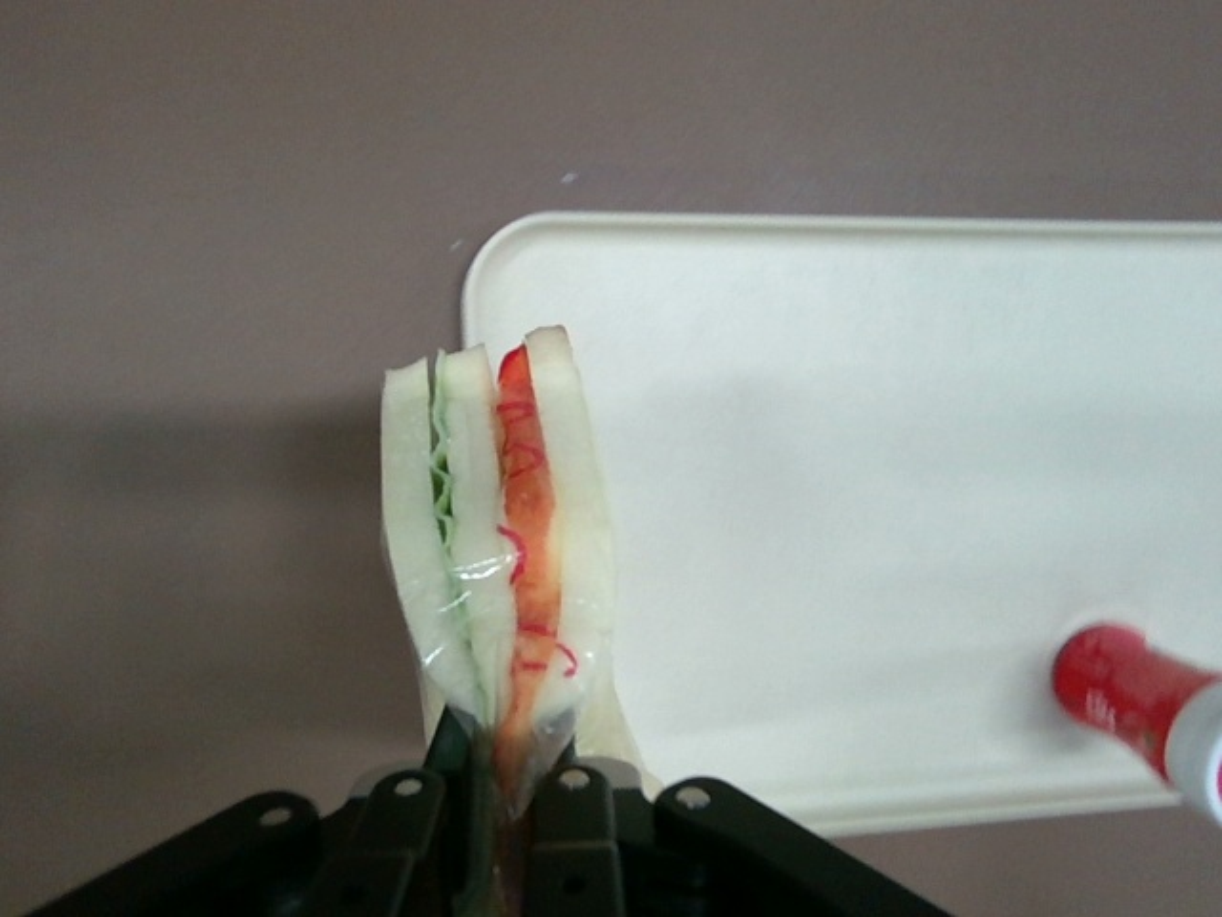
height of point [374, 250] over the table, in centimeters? It's 0.0 centimetres up.
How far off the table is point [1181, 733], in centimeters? Its height is 6.4 centimetres.
